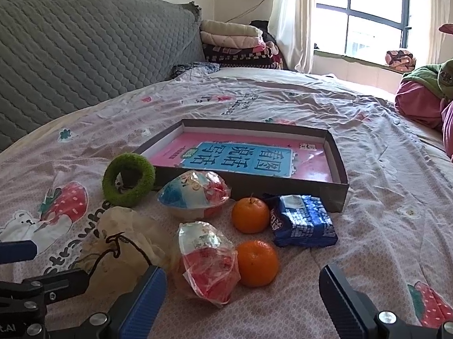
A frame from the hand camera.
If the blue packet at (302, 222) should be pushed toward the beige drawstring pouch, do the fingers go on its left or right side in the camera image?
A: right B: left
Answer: A
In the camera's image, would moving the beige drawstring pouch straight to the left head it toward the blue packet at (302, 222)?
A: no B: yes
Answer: A
